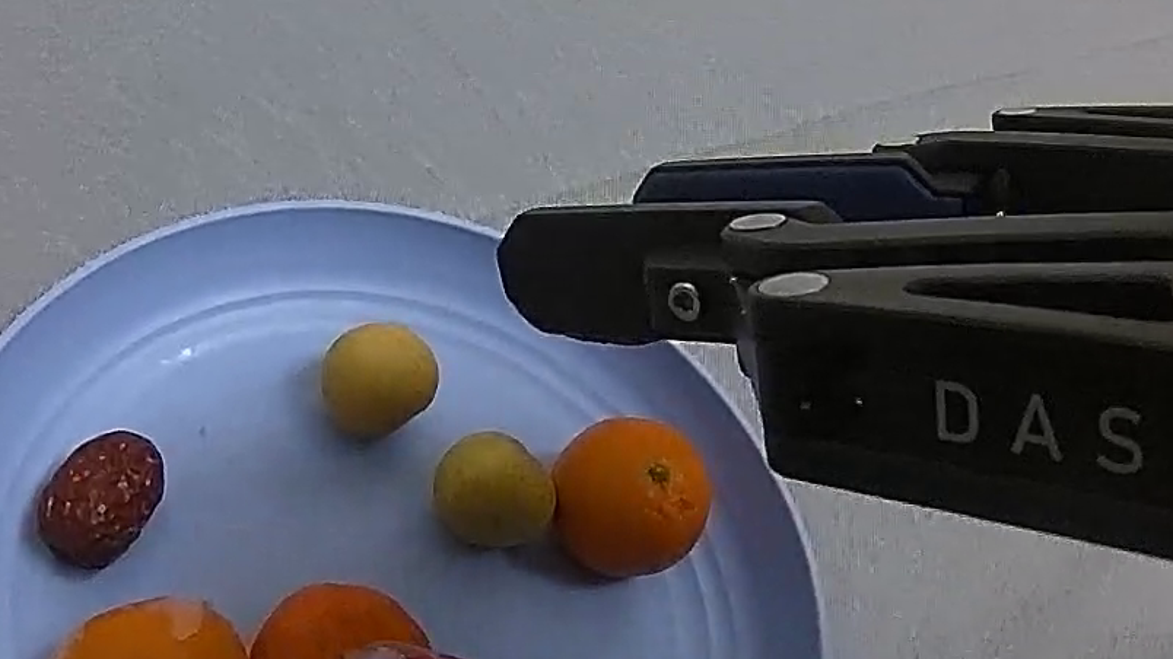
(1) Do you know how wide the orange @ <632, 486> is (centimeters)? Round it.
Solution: It measures about 4cm.
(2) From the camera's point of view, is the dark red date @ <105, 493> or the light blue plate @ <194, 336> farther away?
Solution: It would be the light blue plate.
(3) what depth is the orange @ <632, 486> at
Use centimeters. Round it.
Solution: Its depth is about 24cm.
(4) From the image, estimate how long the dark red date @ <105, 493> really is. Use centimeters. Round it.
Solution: I'd put the dark red date @ <105, 493> at 3cm.
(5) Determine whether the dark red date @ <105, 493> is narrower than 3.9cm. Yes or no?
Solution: yes
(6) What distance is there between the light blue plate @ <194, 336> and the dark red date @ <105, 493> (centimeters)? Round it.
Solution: approx 5cm
